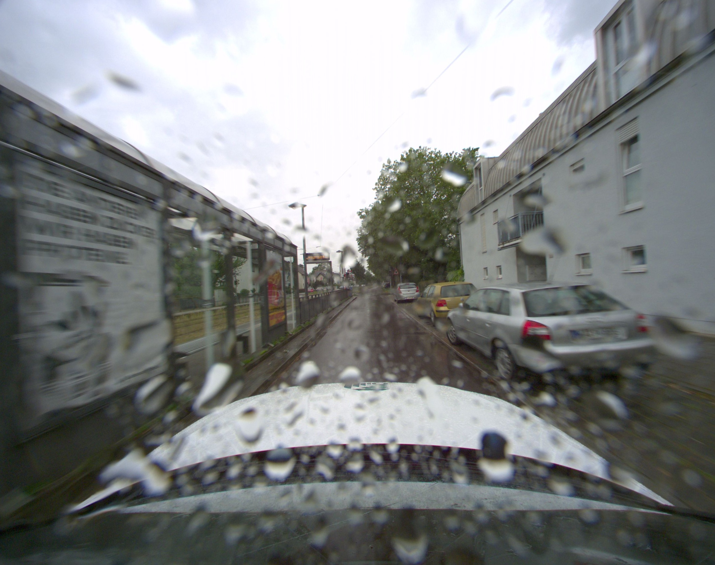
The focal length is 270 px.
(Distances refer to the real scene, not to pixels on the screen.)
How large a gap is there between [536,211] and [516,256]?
2.57 m

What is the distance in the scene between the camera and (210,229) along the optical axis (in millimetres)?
3992

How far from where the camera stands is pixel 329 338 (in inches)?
307

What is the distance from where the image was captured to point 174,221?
9.39 feet

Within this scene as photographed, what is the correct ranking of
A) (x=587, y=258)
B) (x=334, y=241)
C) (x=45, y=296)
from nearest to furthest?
1. (x=587, y=258)
2. (x=45, y=296)
3. (x=334, y=241)

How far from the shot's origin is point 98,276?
24.8 meters

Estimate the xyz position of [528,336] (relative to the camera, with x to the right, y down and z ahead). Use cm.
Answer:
(206, 69, 332)

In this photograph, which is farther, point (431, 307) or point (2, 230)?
point (2, 230)

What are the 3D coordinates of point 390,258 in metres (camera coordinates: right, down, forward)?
(3.38, -2.60, 31.93)

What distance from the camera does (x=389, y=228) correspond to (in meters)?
25.1

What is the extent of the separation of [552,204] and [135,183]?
11.9 meters

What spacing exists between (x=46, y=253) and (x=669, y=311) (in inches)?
1695

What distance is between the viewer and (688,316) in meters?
5.79

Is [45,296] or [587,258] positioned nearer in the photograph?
[587,258]

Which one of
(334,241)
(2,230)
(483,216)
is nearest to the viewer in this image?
(483,216)

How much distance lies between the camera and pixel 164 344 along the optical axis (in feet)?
9.46

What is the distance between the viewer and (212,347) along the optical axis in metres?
3.77

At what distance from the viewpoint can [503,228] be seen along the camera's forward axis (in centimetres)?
1187

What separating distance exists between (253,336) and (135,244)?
31590 mm

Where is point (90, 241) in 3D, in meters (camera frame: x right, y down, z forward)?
(-28.69, -4.06, 28.23)

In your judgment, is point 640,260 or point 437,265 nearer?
point 640,260

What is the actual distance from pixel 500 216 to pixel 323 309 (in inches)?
399

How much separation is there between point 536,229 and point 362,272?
5242cm
